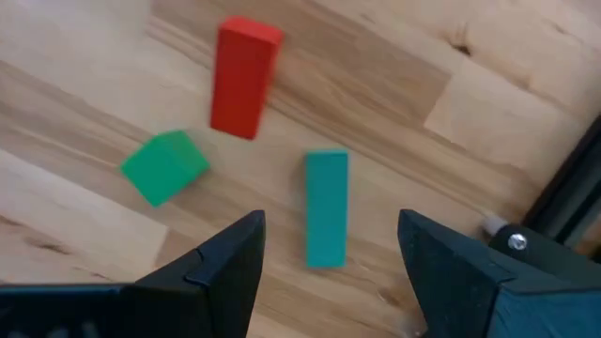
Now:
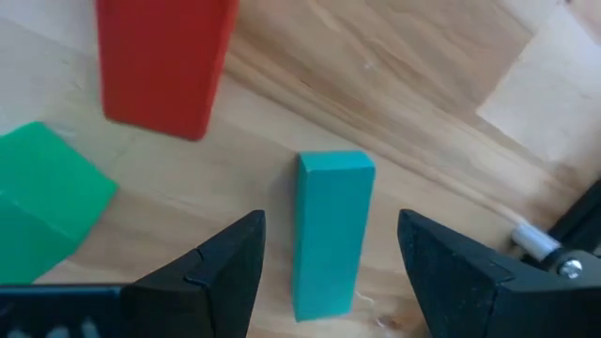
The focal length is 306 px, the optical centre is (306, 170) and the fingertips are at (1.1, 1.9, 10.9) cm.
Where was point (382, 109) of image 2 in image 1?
[357, 124]
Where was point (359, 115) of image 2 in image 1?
[343, 128]
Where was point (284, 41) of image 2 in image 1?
[300, 89]
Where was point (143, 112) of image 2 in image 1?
[228, 123]
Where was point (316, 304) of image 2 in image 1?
[319, 257]
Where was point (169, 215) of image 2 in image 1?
[235, 186]
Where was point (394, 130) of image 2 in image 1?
[365, 136]
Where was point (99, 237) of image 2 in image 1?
[195, 196]
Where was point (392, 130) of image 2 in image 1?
[364, 136]
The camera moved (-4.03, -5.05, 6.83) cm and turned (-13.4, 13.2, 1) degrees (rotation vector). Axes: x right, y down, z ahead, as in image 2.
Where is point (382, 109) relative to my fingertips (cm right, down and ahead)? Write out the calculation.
Match in image 1: (357, 124)
Lens distortion: small
Without the rotation = (357, 124) rotated by (13.4, -13.2, -1) degrees = (285, 47)
Parallax in x = 285 − 382 = -97 px
Pixels from centre = 285 − 306 = -21 px
Depth = (focal length × move right − pixels from centre × move ahead) ÷ parallax = (306 × (-4.03) − (-21) × 6.83) ÷ (-97) = (-1233.18 − (-143.43)) ÷ (-97) = -1089.75 ÷ (-97) = 11.2 cm
Right of the camera = (x − centre x) × depth ÷ focal length = (382 − 306) × 11.2 ÷ 306 = 2.8 cm
Down from the camera = (y − centre y) × depth ÷ focal length = (109 − 170) × 11.2 ÷ 306 = -2.2 cm
From the fingertips = (right, down, depth) − fingertips = (2.8, -2.2, 11.2) − (1.1, 1.9, 10.9) = (1.7, -4.1, 0.3) cm
Is that point where the fingertips would close? no
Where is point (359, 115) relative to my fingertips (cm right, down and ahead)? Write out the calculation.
Match in image 1: (343, 128)
Lens distortion: small
Without the rotation = (343, 128) rotated by (13.4, -13.2, -1) degrees = (271, 51)
Parallax in x = 271 − 359 = -88 px
Pixels from centre = 271 − 306 = -35 px
Depth = (focal length × move right − pixels from centre × move ahead) ÷ parallax = (306 × (-4.03) − (-35) × 6.83) ÷ (-88) = (-1233.18 − (-239.05)) ÷ (-88) = -994.13 ÷ (-88) = 11.3 cm
Right of the camera = (x − centre x) × depth ÷ focal length = (359 − 306) × 11.3 ÷ 306 = 2.0 cm
Down from the camera = (y − centre y) × depth ÷ focal length = (115 − 170) × 11.3 ÷ 306 = -2.0 cm
From the fingertips = (right, down, depth) − fingertips = (2.0, -2.0, 11.3) − (1.1, 1.9, 10.9) = (0.9, -3.9, 0.4) cm
Is that point where the fingertips would close? no
